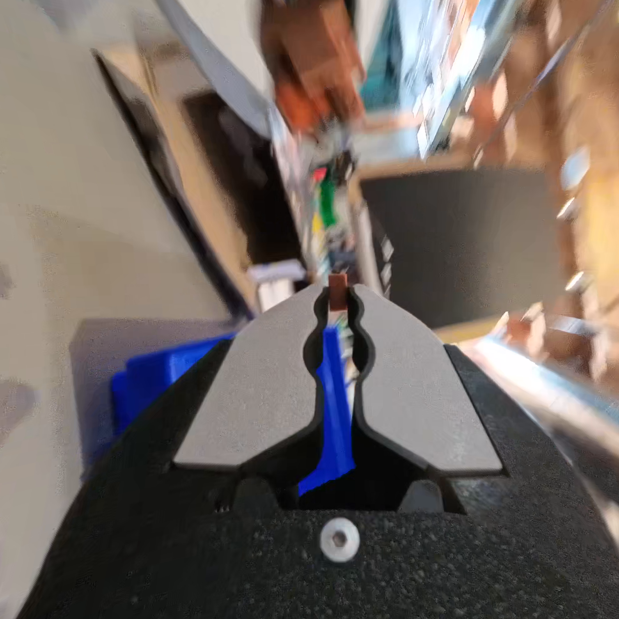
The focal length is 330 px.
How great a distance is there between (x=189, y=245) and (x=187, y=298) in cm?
5.2

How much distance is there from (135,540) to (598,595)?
0.229ft

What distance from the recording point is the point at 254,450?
0.222ft

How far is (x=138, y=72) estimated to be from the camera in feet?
0.913

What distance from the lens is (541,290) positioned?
0.622m

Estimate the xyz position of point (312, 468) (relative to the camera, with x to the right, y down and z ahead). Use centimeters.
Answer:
(0.1, 3.7, 7.8)

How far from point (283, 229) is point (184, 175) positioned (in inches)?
8.99

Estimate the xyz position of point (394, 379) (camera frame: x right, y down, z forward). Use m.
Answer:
(0.022, 0.018, 0.082)

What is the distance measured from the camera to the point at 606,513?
365.6cm

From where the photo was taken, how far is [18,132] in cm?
17.7

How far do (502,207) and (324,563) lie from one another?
0.690 m

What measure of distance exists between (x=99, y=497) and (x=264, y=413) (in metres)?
0.031

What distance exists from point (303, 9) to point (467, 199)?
21.87 inches

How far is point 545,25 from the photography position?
141.10 inches

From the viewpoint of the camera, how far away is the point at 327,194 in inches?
81.58

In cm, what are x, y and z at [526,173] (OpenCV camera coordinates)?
(42.4, -26.5, 60.7)

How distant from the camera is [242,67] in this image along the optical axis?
0.102 meters

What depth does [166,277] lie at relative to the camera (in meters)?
0.272
